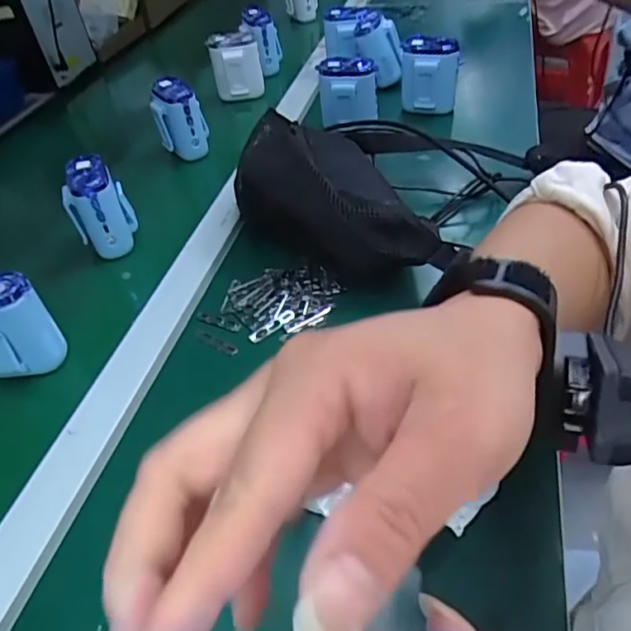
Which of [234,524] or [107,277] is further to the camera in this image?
[107,277]

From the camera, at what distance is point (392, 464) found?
133mm

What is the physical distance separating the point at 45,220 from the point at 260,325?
61.8 cm

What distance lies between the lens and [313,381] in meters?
0.142

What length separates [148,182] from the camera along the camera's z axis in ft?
3.014

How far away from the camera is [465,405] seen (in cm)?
14.1

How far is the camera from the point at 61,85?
0.896 metres

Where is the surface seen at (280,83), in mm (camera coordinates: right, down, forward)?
(-58, -381, 905)

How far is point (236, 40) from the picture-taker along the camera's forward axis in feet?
2.583

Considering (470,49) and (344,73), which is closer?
(344,73)

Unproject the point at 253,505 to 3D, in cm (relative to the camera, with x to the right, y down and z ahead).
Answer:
(-1.5, 4.5, 12.9)

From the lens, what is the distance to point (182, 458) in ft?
0.509

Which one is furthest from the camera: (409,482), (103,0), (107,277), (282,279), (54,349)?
(103,0)

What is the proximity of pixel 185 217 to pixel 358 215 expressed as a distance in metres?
0.559

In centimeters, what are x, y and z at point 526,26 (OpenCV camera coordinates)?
(36.0, -49.3, 93.6)

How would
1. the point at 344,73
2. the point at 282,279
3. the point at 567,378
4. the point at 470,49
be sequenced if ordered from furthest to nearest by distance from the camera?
the point at 470,49 → the point at 344,73 → the point at 282,279 → the point at 567,378

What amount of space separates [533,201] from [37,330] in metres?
0.369

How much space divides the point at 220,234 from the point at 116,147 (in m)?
0.587

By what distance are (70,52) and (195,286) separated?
1.987 ft

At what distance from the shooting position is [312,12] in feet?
3.623

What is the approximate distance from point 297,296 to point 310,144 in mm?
149

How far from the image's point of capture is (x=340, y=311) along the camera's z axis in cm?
47.2

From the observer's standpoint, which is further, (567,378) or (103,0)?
(103,0)
